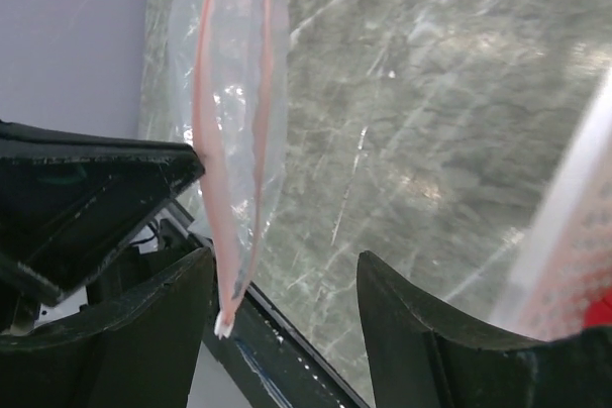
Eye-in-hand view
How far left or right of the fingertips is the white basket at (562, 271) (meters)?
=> right 0.104 meters
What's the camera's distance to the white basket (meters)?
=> 0.146 meters
